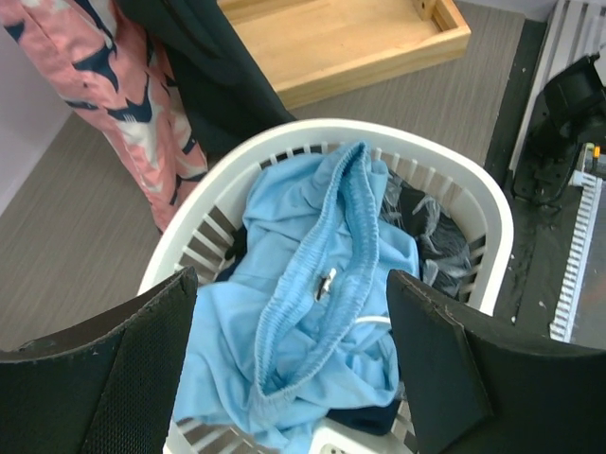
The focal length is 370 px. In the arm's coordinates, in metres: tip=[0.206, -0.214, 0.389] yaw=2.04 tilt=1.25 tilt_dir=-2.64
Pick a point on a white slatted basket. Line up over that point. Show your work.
White slatted basket: pixel (196, 240)
Going straight down, the gripper lands at: (325, 334)
Offset right in the image: about -0.150 m
Offset up in the image: about 0.111 m
Image right, in the arm's axes = (cos(yaw), sin(yaw)) = (cos(2.04), sin(2.04)) = (-0.452, 0.892)
Image up, in the arm's axes = (-sin(yaw), cos(yaw)) = (-0.892, -0.452)
Move = offset right * image right + offset up * image up = -0.150 * (-0.452, 0.892) + 0.111 * (-0.892, -0.452) = (-0.031, -0.184) m
New position = tip + move = (0.206, -0.214) + (-0.031, -0.184) = (0.175, -0.398) m
Length of the move = sqrt((-0.031)^2 + (-0.184)^2) = 0.187 m
Lined up before moving (within 0.02 m)? 0.187 >= 0.02, so no
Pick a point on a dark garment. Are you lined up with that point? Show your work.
Dark garment: pixel (230, 101)
Going straight down, the gripper lands at: (325, 334)
Offset right in the image: about -0.124 m
Offset up in the image: about 0.321 m
Image right, in the arm's axes = (cos(yaw), sin(yaw)) = (cos(2.04), sin(2.04)) = (-0.452, 0.892)
Image up, in the arm's axes = (-sin(yaw), cos(yaw)) = (-0.892, -0.452)
Move = offset right * image right + offset up * image up = -0.124 * (-0.452, 0.892) + 0.321 * (-0.892, -0.452) = (-0.230, -0.256) m
New position = tip + move = (0.206, -0.214) + (-0.230, -0.256) = (-0.024, -0.470) m
Length of the move = sqrt((-0.230)^2 + (-0.256)^2) = 0.344 m
Lined up (within 0.02 m)? 0.344 >= 0.02, so no
